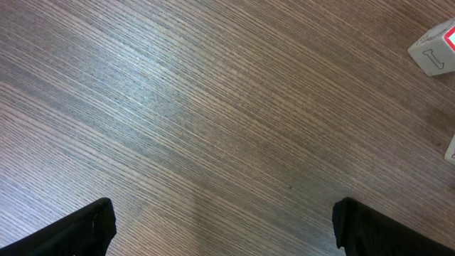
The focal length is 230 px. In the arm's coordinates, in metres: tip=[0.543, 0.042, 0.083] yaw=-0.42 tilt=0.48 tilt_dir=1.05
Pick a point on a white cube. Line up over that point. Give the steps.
White cube: pixel (431, 52)
Spot straight below the gripper: (221, 171)
Offset right in the picture ≈ 0.161 m
Offset up in the picture ≈ 0.095 m
Picture right, in the arm's axes = (cos(yaw), sin(yaw)) = (cos(-0.42), sin(-0.42)) = (0.913, -0.408)
Picture up, in the arm's axes = (-sin(yaw), cos(yaw)) = (0.408, 0.913)
Move = offset right × picture right + offset up × picture up = 0.161 × (0.913, -0.408) + 0.095 × (0.408, 0.913) = (0.186, 0.021) m
Goal = tip + move = (0.543, 0.042) + (0.186, 0.021) = (0.729, 0.063) m
Length of the move = √(0.186² + 0.021²) = 0.187 m
Lined up before moving (within 0.02 m)? 0.187 ≥ 0.02, so no
